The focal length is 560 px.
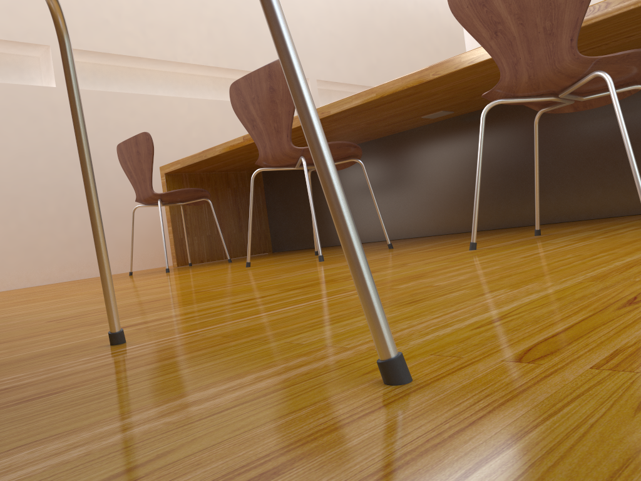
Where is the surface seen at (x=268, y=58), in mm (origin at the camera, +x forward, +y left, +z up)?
(4655, 433, 1525)

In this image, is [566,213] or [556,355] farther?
[566,213]

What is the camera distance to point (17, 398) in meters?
0.43

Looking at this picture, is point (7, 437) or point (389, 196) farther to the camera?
point (389, 196)

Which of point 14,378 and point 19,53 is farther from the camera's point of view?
point 19,53

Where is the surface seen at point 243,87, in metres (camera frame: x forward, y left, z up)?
(2.01, 0.28, 0.55)

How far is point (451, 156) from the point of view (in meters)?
2.70

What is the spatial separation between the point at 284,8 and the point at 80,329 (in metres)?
4.54

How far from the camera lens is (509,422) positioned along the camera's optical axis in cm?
25

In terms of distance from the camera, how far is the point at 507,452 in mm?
219

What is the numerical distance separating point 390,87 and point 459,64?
290 mm

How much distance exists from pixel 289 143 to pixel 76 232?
212cm

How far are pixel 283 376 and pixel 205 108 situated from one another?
405 centimetres

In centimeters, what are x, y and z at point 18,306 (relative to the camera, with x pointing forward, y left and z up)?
(157, 85, -19)

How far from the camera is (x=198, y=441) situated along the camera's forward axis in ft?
0.92

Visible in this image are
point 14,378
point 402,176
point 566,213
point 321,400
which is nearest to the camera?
point 321,400

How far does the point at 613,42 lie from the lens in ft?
5.64

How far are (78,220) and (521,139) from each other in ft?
8.67

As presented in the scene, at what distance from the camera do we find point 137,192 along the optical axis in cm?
287

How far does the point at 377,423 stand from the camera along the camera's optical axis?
27cm

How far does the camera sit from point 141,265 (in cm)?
375

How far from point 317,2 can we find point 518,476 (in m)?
5.40

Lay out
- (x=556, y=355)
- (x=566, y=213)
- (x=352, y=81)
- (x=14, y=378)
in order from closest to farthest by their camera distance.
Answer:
(x=556, y=355) → (x=14, y=378) → (x=566, y=213) → (x=352, y=81)
